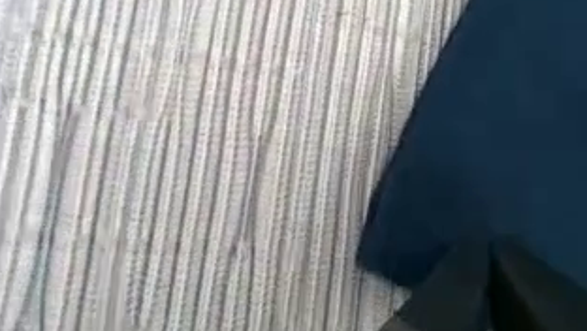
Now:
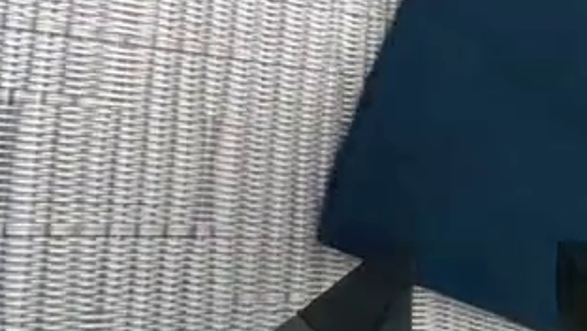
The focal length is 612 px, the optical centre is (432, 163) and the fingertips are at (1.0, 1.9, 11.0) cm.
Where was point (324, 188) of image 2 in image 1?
[365, 211]
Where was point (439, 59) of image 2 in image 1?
[492, 84]
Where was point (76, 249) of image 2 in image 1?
[117, 262]
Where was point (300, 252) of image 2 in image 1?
[337, 278]
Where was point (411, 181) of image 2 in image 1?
[457, 207]
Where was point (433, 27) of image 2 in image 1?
[488, 53]
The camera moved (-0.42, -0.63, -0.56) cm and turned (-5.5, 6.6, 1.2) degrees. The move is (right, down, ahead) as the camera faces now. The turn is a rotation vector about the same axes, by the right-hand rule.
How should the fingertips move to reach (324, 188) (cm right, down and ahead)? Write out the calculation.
In image 1: (365, 211)
Lens distortion: small
Corrected for the turn = (365, 211) rotated by (5.5, -6.6, -1.2) degrees = (293, 155)
Parallax in y = 155 - 188 = -33 px
Pixels from centre = 155 - 163 = -8 px
Depth = (focal length * move down - pixels from centre * move ahead) / parallax = (612 * (-0.63) - (-8) * (-0.56)) / (-33) = (-385.56 - 4.48) / (-33) = -390.04 / (-33) = 11.8 cm
Right of the camera = (x - centre x) * depth / focal length = (324 - 432) * 11.8 / 612 = -2.1 cm
Down from the camera = (y - centre y) * depth / focal length = (188 - 163) * 11.8 / 612 = 0.5 cm
Offset = (right, down, depth) - fingertips = (-2.1, 0.5, 11.8) - (1.0, 1.9, 11.0) = (-3.1, -1.4, 0.8) cm
Between the fingers? maybe
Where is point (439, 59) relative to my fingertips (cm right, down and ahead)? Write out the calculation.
In image 1: (492, 84)
Lens distortion: small
Corrected for the turn = (492, 84) rotated by (5.5, -6.6, -1.2) degrees = (419, 23)
Parallax in y = 23 - 59 = -36 px
Pixels from centre = 23 - 163 = -140 px
Depth = (focal length * move down - pixels from centre * move ahead) / parallax = (612 * (-0.63) - (-140) * (-0.56)) / (-36) = (-385.56 - 78.4) / (-36) = -463.96 / (-36) = 12.9 cm
Right of the camera = (x - centre x) * depth / focal length = (439 - 432) * 12.9 / 612 = 0.1 cm
Down from the camera = (y - centre y) * depth / focal length = (59 - 163) * 12.9 / 612 = -2.2 cm
Offset = (right, down, depth) - fingertips = (0.1, -2.2, 12.9) - (1.0, 1.9, 11.0) = (-0.9, -4.1, 1.9) cm
Between the fingers? no
